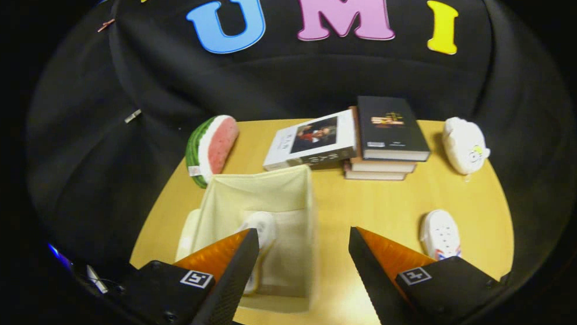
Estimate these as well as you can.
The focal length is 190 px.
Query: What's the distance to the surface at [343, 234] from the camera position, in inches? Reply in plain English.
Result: That's 15.5 inches.
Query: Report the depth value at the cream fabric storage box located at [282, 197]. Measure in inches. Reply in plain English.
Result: Depth: 15.4 inches.
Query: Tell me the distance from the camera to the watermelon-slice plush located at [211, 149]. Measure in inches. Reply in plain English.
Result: It's 22.7 inches away.
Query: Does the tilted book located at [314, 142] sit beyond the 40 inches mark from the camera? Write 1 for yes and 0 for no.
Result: 0
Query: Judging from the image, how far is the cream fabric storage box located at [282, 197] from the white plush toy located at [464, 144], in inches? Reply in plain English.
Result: roughly 20.1 inches
